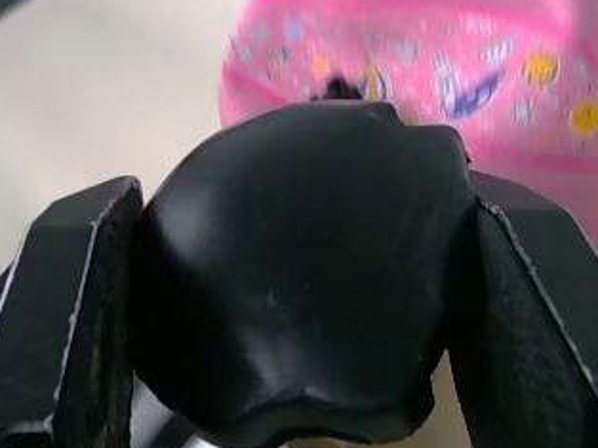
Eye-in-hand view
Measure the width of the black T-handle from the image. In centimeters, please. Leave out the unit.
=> 4
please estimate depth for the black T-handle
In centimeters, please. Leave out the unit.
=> 8
